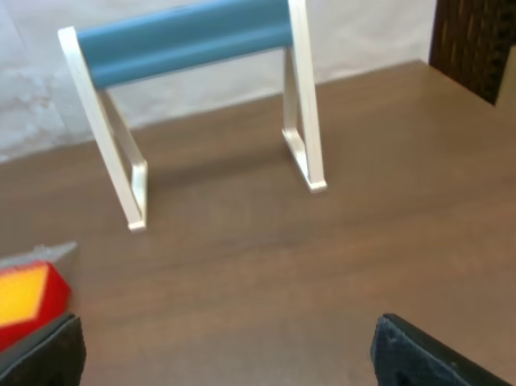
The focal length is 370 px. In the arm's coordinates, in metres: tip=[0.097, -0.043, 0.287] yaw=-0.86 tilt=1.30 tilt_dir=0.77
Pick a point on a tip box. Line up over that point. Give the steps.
Tip box: pixel (1, 305)
Spot straight below the gripper: below the image
Error right in the image ≈ -0.323 m
Error up in the image ≈ 0.174 m
Image right, in the arm's axes = (cos(yaw), sin(yaw)) = (cos(-0.86), sin(-0.86)) = (0.652, -0.758)
Image up, in the arm's axes = (-sin(yaw), cos(yaw)) = (0.758, 0.652)
Move = error right × image right + error up × image up = -0.323 × (0.652, -0.758) + 0.174 × (0.758, 0.652) = (-0.079, 0.358) m
Goal = tip + move = (0.097, -0.043) + (-0.079, 0.358) = (0.018, 0.315) m
Distance to move = √((-0.079)² + 0.358²) = 0.367 m
Lined up to begin with (within 0.02 m)? 0.367 ≥ 0.02, so no
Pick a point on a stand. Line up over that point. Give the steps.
Stand: pixel (189, 40)
Spot straight below the gripper: below the image
Error right in the image ≈ -0.070 m
Error up in the image ≈ 0.410 m
Image right, in the arm's axes = (cos(yaw), sin(yaw)) = (cos(-0.86), sin(-0.86)) = (0.652, -0.758)
Image up, in the arm's axes = (-sin(yaw), cos(yaw)) = (0.758, 0.652)
Move = error right × image right + error up × image up = -0.070 × (0.652, -0.758) + 0.410 × (0.758, 0.652) = (0.265, 0.320) m
Goal = tip + move = (0.097, -0.043) + (0.265, 0.320) = (0.362, 0.277) m
Distance to move = √(0.265² + 0.320²) = 0.415 m
Lined up to begin with (within 0.02 m)? 0.415 ≥ 0.02, so no
